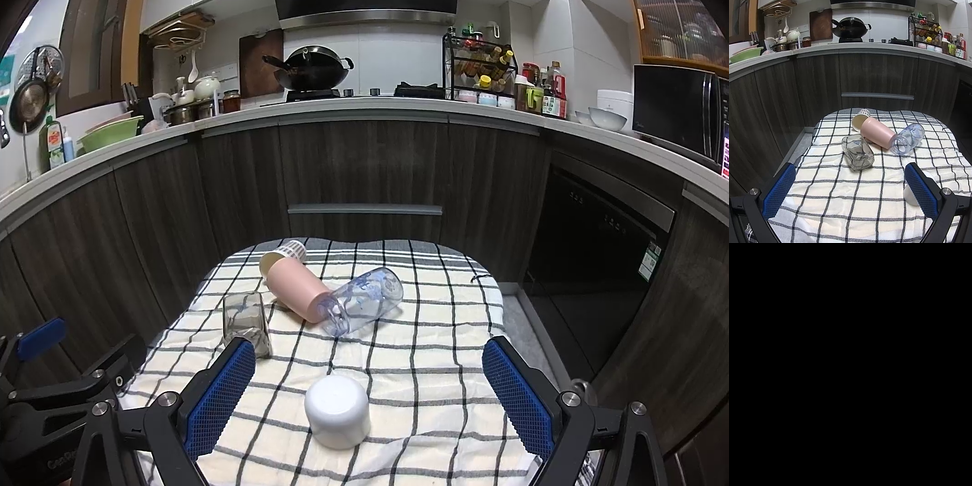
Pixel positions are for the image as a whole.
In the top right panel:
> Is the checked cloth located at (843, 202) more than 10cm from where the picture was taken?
Yes.
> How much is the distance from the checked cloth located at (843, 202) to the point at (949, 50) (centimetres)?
137.2
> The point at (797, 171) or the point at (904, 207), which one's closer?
point at (904, 207)
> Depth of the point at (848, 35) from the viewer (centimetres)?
98.7
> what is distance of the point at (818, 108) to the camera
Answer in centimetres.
114.1
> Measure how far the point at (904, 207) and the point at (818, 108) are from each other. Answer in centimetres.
103.7
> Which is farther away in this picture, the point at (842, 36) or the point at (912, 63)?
point at (842, 36)
